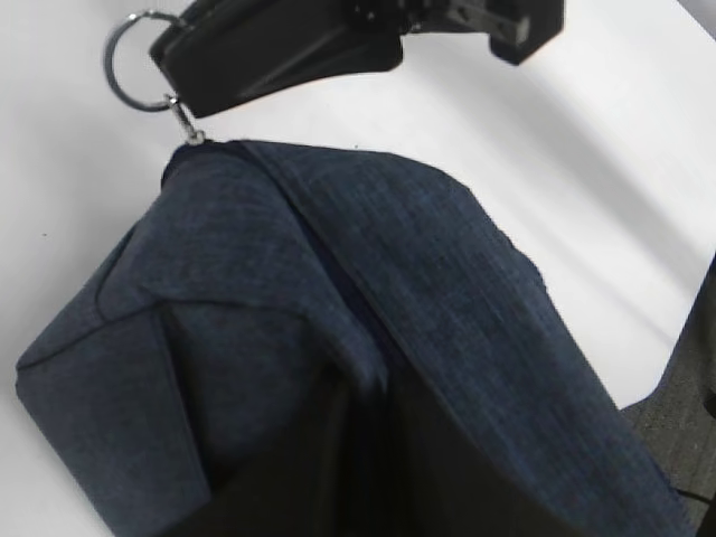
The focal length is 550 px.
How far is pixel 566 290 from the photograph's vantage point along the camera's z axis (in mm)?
430

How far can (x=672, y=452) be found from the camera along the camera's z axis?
4.749 ft

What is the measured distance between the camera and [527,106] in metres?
0.474

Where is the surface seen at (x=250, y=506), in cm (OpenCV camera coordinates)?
(-1.3, 3.1, 6.7)

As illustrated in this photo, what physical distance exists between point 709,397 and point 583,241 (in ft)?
4.642

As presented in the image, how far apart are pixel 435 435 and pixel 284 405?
46 millimetres

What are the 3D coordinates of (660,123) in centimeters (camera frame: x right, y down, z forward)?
(28.7, -12.0, 52.6)

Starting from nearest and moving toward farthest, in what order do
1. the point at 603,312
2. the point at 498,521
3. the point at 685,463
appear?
1. the point at 498,521
2. the point at 603,312
3. the point at 685,463

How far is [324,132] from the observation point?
15.59 inches

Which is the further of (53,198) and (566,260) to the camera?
(566,260)

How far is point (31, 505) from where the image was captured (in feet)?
0.915

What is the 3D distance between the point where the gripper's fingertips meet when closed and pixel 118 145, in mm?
287

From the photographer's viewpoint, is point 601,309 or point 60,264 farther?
point 601,309

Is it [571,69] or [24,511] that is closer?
[24,511]

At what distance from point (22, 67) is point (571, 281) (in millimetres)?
407

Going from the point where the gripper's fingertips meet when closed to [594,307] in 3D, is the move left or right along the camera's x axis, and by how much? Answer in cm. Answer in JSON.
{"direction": "right", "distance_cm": 18.3}

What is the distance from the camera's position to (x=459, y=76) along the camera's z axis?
18.04 inches

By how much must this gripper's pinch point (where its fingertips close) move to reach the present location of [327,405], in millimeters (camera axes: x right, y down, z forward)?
(-8, -4, -23)

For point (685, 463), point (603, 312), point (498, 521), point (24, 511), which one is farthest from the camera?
point (685, 463)

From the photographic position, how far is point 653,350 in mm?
441

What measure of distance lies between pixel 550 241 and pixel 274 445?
0.393m

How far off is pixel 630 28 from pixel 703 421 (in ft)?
4.433

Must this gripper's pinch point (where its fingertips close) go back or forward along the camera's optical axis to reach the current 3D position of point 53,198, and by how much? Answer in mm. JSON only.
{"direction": "forward", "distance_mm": 203}

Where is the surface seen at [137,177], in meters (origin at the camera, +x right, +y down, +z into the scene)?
(-0.136, -0.045, 0.341)

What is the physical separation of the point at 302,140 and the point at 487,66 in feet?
0.620

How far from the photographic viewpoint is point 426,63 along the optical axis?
450mm

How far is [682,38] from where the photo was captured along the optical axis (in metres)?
0.581
